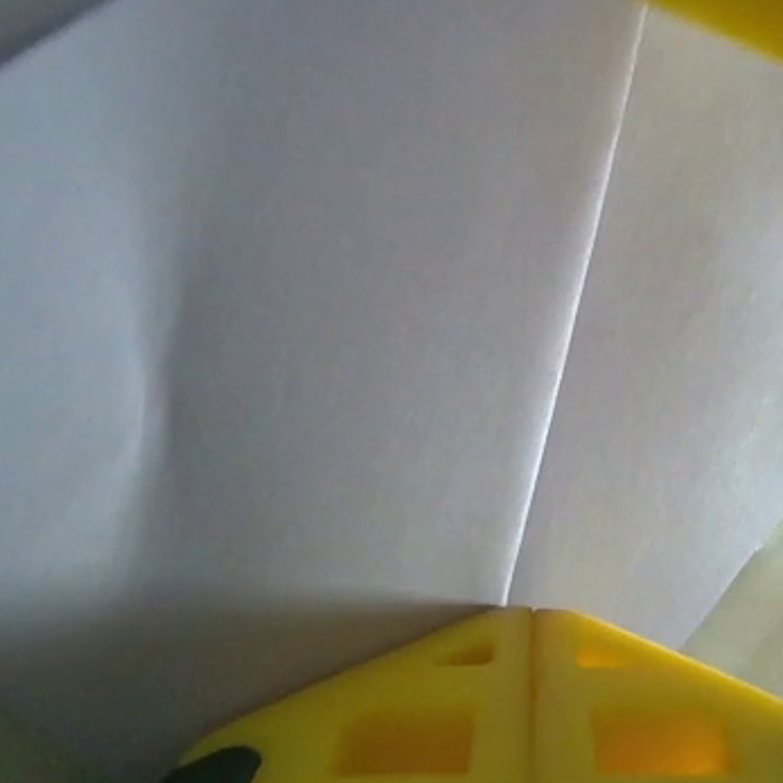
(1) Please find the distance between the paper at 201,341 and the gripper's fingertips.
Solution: Around 5.1 cm.
